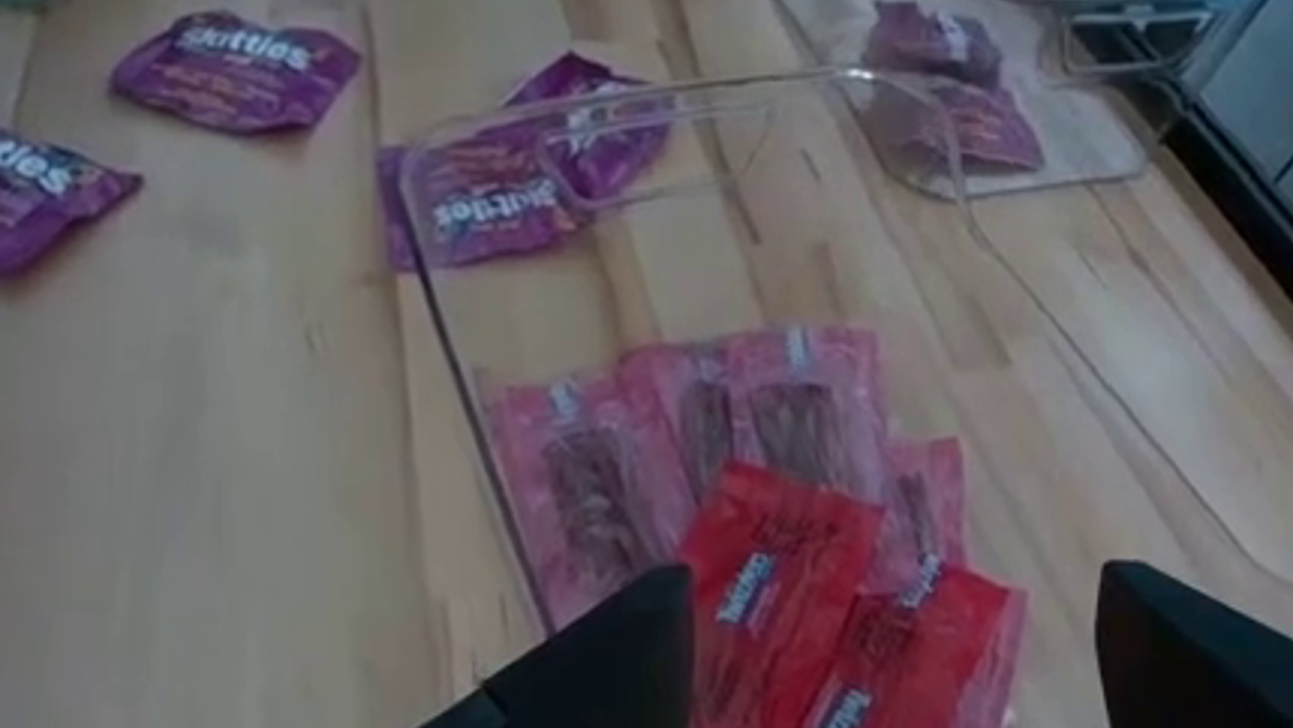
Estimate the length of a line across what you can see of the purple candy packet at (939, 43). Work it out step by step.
True size: about 6.8 cm
Endpoints: (871, 30), (998, 54)
Size in the image = sqrt((998 - 871)^2 + (54 - 30)^2) = 129 px
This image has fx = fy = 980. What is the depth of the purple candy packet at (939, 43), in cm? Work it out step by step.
Depth = focal length * true size / size in the image = 980 * 6.8 / 129 = 51.7 cm
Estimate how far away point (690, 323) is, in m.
0.379
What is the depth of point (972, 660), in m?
0.288
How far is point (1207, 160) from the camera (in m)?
0.494
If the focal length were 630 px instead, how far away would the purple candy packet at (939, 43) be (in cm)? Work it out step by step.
Depth = focal length * true size / size in the image = 630 * 6.8 / 129 = 33.2 cm
